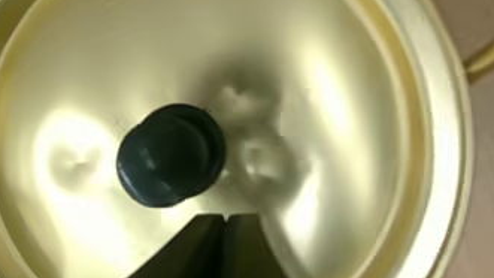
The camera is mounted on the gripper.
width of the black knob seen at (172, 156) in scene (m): 0.031
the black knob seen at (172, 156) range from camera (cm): 14.6
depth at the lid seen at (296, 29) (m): 0.175
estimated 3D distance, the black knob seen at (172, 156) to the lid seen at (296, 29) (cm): 5.5
